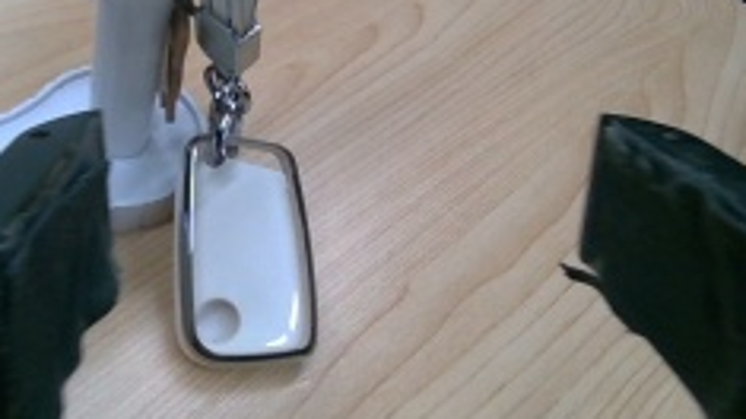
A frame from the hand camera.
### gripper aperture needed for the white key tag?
3.9 cm.

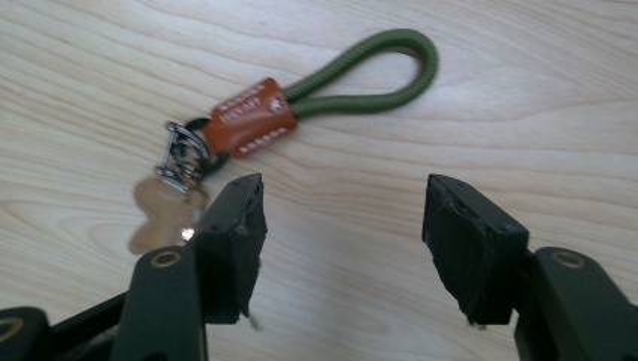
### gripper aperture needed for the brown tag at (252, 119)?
2.3 cm.

